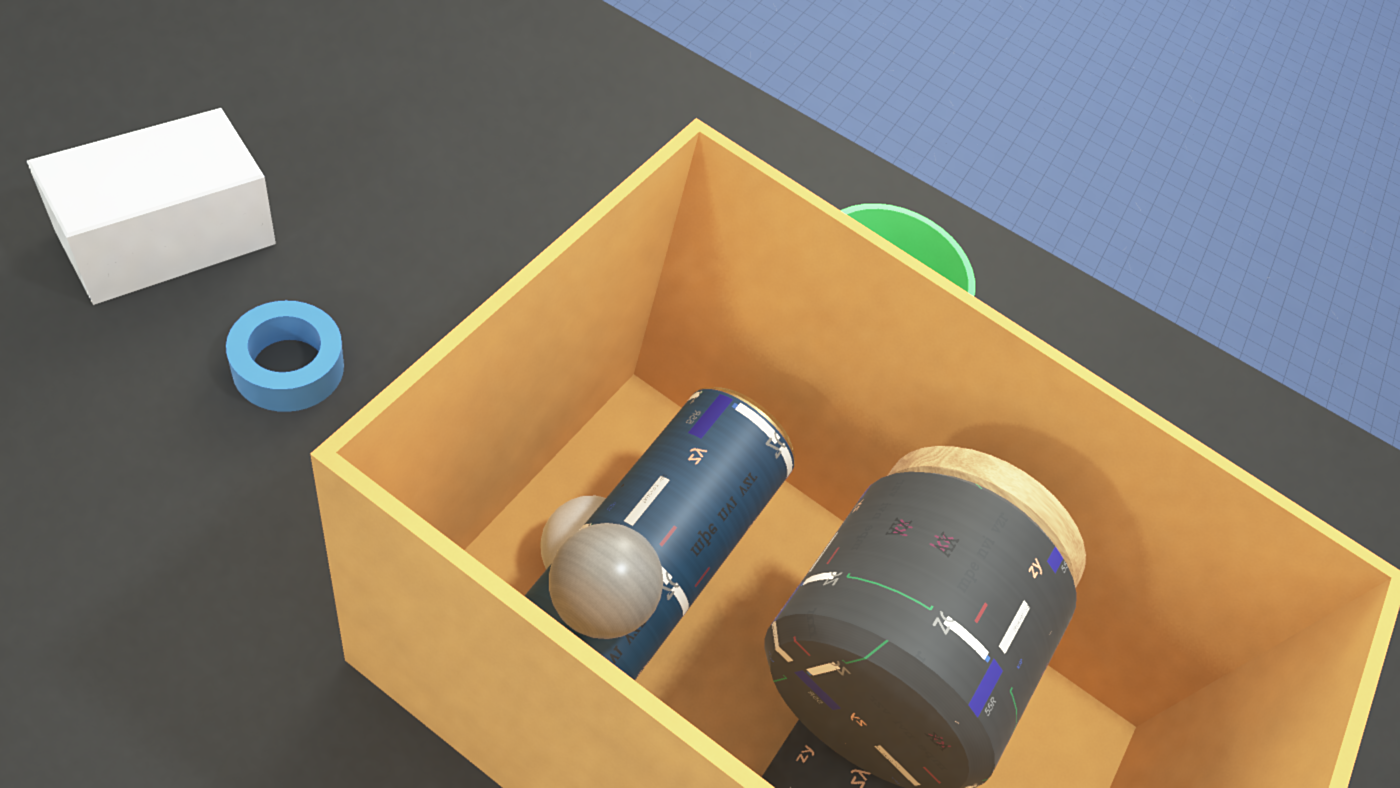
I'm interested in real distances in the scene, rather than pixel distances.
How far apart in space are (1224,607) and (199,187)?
47.7cm

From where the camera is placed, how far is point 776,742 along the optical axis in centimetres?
47.5

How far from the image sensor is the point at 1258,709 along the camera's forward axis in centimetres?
40.7

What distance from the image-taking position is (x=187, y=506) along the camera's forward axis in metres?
0.48

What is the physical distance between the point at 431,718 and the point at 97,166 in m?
0.30

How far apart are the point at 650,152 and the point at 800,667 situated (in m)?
0.37

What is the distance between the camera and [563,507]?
478 millimetres

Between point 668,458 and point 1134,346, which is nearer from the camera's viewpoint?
point 668,458

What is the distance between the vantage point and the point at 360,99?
63.5cm

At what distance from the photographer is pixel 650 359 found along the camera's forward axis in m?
0.55

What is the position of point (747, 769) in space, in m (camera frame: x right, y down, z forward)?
(0.013, 0.100, 0.298)

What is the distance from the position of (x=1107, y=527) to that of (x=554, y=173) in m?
0.36

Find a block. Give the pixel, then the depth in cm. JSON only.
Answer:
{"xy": [155, 203], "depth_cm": 50.6}

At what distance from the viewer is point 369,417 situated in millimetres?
333

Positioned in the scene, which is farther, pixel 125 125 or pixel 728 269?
pixel 125 125

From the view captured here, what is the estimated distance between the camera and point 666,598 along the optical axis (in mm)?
419

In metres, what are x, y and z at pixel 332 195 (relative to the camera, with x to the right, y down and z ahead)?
(-0.195, -0.106, 0.593)

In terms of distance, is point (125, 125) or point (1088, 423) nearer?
point (1088, 423)
